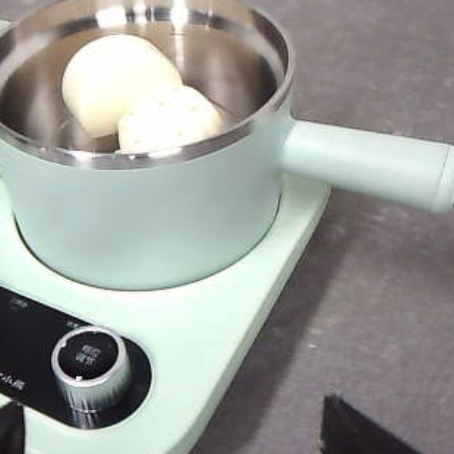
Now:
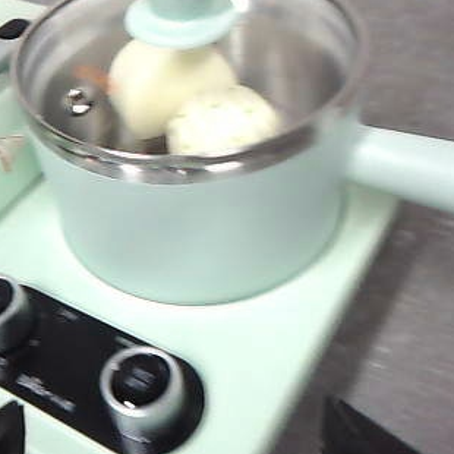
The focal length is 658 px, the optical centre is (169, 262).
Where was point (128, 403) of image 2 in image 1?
[77, 377]
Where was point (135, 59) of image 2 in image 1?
[87, 64]
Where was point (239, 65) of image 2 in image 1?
[183, 69]
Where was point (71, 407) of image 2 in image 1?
[22, 386]
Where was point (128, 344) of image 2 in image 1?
[78, 327]
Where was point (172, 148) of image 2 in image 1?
[123, 144]
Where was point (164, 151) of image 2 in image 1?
[116, 148]
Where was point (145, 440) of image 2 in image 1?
[92, 411]
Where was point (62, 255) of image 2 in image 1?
[14, 248]
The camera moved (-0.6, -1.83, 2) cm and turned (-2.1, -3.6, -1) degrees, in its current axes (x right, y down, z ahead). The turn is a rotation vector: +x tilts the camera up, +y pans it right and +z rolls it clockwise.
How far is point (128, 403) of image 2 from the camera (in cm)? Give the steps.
Same point in image 1: (77, 377)
Lens distortion: small
With the camera's turn undone = (77, 377) rotated by (2.1, 3.6, 1) degrees = (117, 350)
Shift in y = 350 - 403 = -53 px
Pixels from centre = 350 - 262 = 88 px
Depth = (focal length * move down - pixels from centre * move ahead) / shift = (658 * (-1.83) - 88 * 2) / (-53) = (-1204.14 - 176) / (-53) = -1380.14 / (-53) = 26.0 cm
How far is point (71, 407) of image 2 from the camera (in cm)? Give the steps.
Same point in image 1: (22, 386)
Lens distortion: small
With the camera's turn undone = (22, 386) rotated by (2.1, 3.6, 1) degrees = (64, 358)
Shift in y = 358 - 407 = -49 px
Pixels from centre = 358 - 262 = 96 px
Depth = (focal length * move down - pixels from centre * move ahead) / shift = (658 * (-1.83) - 96 * 2) / (-49) = (-1204.14 - 192) / (-49) = -1396.14 / (-49) = 28.5 cm
